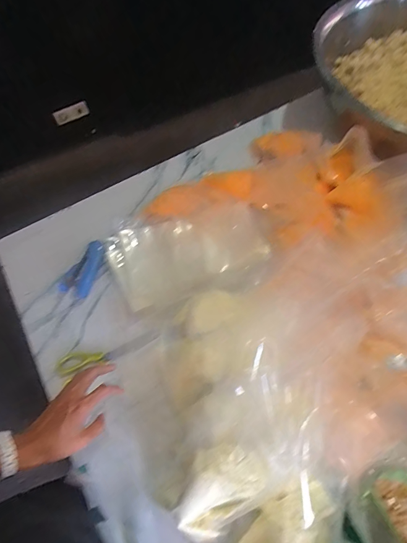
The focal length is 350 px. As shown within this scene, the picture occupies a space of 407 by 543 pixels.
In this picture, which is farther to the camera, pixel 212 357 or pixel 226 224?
pixel 226 224

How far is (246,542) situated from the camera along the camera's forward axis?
0.48m

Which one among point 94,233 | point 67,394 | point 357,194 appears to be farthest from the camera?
point 94,233

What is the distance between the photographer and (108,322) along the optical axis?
26.16 inches

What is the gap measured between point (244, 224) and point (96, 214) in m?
0.34

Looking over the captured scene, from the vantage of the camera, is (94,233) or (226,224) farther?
(94,233)

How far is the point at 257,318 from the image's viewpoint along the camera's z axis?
1.944ft

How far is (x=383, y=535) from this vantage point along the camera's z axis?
45.2cm

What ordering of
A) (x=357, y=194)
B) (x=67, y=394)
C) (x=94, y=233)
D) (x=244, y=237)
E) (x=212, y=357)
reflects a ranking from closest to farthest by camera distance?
(x=67, y=394), (x=212, y=357), (x=357, y=194), (x=244, y=237), (x=94, y=233)

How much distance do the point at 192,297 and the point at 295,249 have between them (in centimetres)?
20.9

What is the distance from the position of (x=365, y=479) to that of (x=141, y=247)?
55.1cm

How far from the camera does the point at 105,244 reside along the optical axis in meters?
0.72

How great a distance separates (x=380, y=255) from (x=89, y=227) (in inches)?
23.96

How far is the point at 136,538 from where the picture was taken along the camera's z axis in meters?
0.51

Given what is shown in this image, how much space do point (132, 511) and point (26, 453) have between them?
0.648ft

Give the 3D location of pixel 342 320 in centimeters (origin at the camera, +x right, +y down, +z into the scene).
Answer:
(22.1, 7.7, 56.2)

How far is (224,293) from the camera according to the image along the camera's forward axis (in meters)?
0.65

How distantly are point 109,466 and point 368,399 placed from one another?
1.363ft

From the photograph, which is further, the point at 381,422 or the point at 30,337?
the point at 30,337

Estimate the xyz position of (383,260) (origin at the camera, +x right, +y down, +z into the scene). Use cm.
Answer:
(30.8, -1.9, 60.7)

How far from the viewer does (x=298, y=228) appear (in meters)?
0.66

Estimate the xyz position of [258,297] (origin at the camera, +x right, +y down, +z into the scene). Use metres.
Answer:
(0.095, 0.046, 0.616)

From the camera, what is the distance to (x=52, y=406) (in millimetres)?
480
